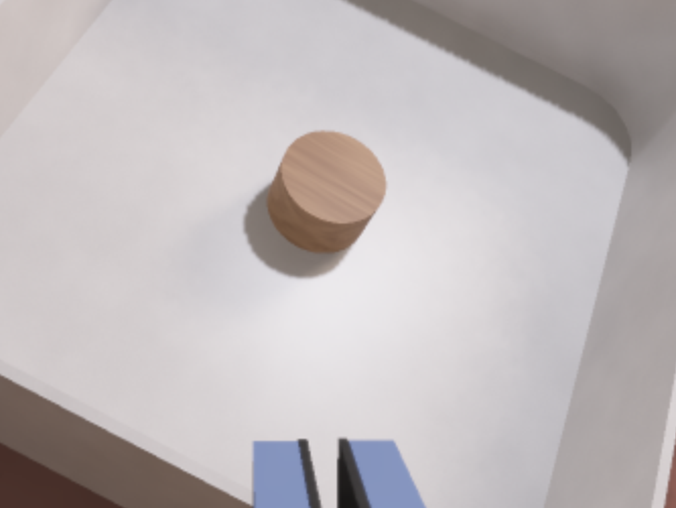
Which has the lower depth value, the point at [74, 374] or the point at [443, 238]? Use a full sentence. Checking the point at [74, 374] against the point at [443, 238], the one with less depth is the point at [74, 374].
Does the bin located at [177, 269] sit beyond the 0.17 m mark from the camera? yes
depth of the point at [553, 198] relative to the point at [528, 466], how much more
Use a full sentence. The distance from the camera to the point at [553, 198] exceeds that to the point at [528, 466] by 0.070 m.
So how far is the bin located at [177, 269] from the point at [553, 198]? Use a full sentence. The distance from the bin located at [177, 269] to the point at [553, 198] is 0.186 m.
i need the depth for the cylinder located at [325, 192]
Use a full sentence. The cylinder located at [325, 192] is at a depth of 0.346 m.
distance from camera to the point at [98, 395]? Use a full sentence. In this image, the depth of the point at [98, 395] is roughly 0.307 m.
